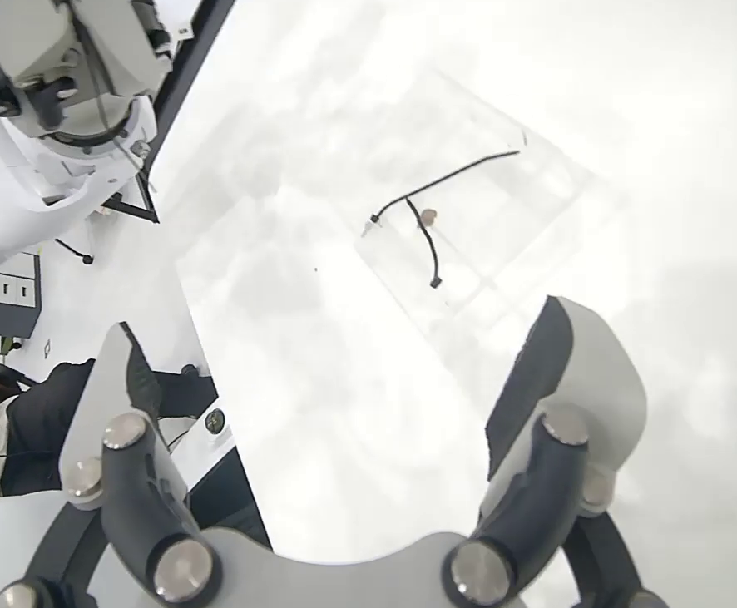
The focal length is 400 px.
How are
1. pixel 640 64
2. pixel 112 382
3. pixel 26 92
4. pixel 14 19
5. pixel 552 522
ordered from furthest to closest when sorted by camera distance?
pixel 640 64, pixel 26 92, pixel 14 19, pixel 112 382, pixel 552 522

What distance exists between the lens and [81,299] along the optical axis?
2.242m

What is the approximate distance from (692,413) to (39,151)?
16.76 inches

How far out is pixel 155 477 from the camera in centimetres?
7.2

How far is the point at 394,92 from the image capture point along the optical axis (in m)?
0.278

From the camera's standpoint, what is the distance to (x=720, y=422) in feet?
0.500

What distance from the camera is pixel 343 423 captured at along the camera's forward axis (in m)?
0.265

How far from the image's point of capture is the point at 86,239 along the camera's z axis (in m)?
2.387

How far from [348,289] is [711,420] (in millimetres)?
198

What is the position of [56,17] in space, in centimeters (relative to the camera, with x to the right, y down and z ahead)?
(-9.6, -8.7, 10.8)

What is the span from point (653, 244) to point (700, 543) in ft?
0.385

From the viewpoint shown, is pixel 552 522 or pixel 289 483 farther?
pixel 289 483

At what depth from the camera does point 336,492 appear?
260 mm

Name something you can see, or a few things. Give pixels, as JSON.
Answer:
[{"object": "clear plate", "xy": [541, 200]}]

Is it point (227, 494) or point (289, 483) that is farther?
point (227, 494)

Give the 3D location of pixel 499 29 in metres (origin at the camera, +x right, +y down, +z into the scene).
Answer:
(0.081, -0.166, 0.234)

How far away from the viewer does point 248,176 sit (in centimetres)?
37.7

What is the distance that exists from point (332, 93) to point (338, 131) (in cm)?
4.1
